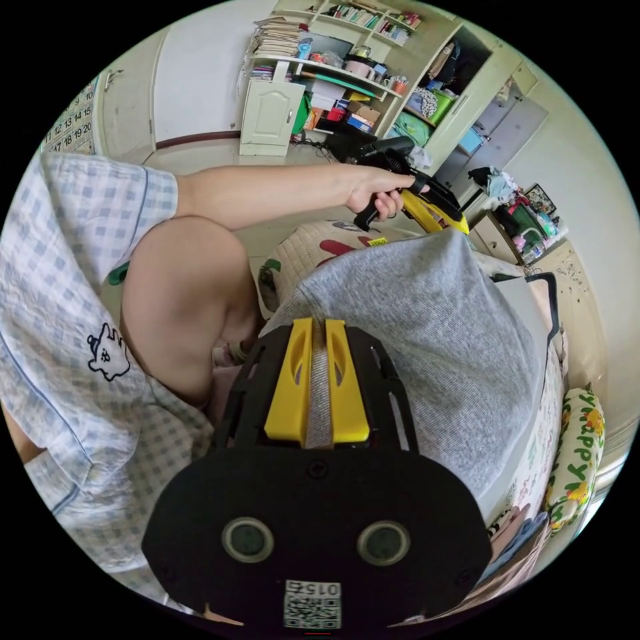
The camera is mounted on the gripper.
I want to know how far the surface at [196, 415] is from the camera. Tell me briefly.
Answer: About 23.4 centimetres.
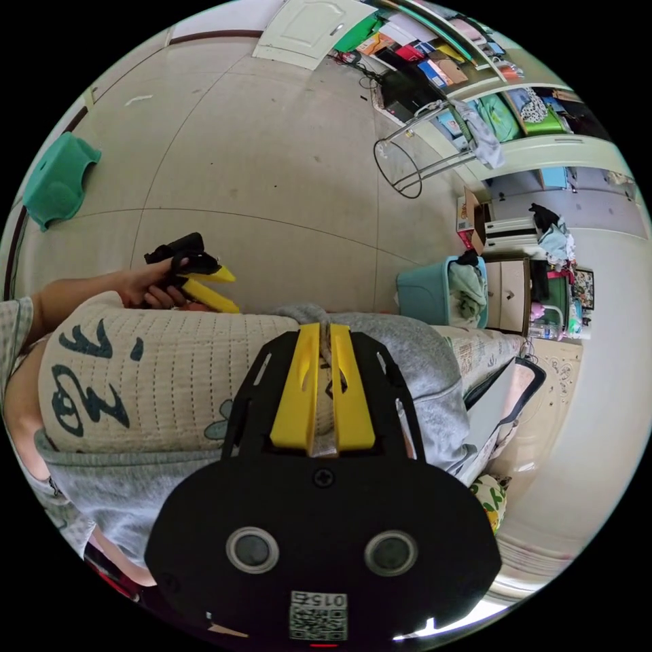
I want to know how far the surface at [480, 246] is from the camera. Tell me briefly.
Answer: About 117.0 centimetres.
